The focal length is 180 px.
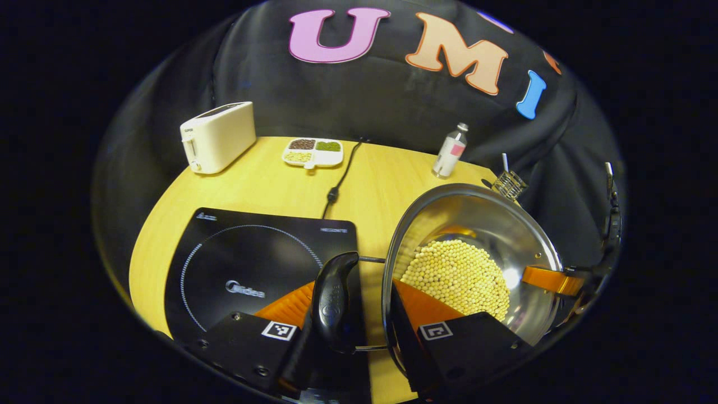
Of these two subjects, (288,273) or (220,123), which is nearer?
(288,273)

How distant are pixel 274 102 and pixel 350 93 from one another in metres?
0.265

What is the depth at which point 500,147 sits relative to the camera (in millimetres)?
530

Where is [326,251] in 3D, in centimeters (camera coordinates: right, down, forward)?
(-4.1, 6.2, 21.3)

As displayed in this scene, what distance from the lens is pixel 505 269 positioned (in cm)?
18.2

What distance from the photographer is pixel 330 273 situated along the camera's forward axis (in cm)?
11.0

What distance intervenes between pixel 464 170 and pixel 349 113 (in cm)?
45.3

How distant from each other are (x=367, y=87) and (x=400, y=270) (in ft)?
1.814

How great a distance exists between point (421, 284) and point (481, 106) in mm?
635

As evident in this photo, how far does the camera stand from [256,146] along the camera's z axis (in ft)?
1.511

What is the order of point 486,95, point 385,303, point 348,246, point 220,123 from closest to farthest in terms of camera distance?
1. point 385,303
2. point 348,246
3. point 220,123
4. point 486,95

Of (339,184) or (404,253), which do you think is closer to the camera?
(404,253)

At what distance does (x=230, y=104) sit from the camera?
0.340 m

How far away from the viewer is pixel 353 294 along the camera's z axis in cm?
17.7

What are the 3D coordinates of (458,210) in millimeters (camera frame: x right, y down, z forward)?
(120, 5, 193)

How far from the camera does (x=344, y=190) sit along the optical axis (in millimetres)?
378

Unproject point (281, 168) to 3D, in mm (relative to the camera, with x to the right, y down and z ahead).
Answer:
(-190, -107, 399)

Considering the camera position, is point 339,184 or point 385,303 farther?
point 339,184

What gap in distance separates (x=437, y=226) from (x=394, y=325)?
0.492 ft

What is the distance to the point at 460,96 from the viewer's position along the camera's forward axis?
397 millimetres

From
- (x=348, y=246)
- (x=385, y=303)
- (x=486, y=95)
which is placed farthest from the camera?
(x=486, y=95)

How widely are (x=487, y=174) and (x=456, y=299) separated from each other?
65.9 cm

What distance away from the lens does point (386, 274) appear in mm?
111
